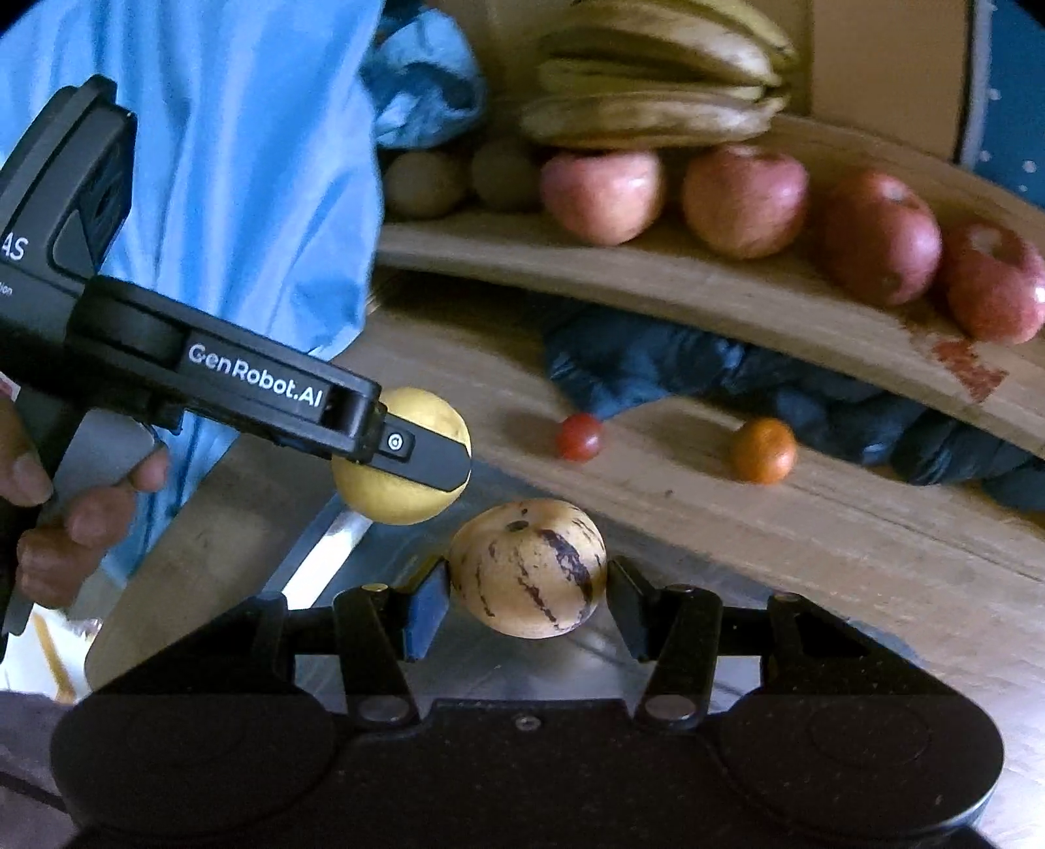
Question: Which direction, as seen by the camera, would carry the small red tomato at (578, 435) away from the small orange fruit at (763, 450) rather than toward it: left or right?
Answer: Left

Question: To widen the gap between the small red tomato at (578, 435) and the small orange fruit at (763, 450) by moving only the small orange fruit at (763, 450), should it be shoved left or right in the image?
Answer: Right

